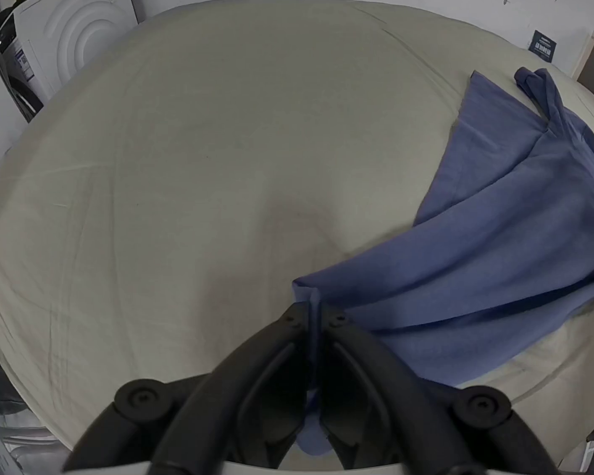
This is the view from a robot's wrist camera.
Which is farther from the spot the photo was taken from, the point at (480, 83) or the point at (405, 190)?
the point at (480, 83)
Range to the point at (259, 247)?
about 14.1 cm
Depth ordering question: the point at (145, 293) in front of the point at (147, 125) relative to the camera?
yes
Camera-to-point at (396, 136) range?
about 17.5 cm
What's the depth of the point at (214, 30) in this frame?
about 33.1 cm
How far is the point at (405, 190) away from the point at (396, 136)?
about 5.8 cm
